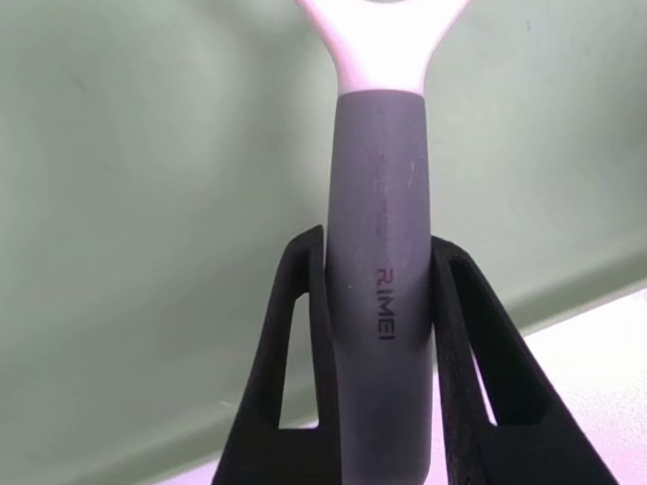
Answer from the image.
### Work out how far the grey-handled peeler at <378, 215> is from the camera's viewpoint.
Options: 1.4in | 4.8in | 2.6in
4.8in

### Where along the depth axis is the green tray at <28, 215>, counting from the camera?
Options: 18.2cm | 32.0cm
18.2cm

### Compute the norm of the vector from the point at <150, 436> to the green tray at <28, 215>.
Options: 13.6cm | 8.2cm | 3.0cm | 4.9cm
8.2cm

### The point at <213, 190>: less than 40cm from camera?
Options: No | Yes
Yes

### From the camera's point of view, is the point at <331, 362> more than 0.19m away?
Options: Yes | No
No

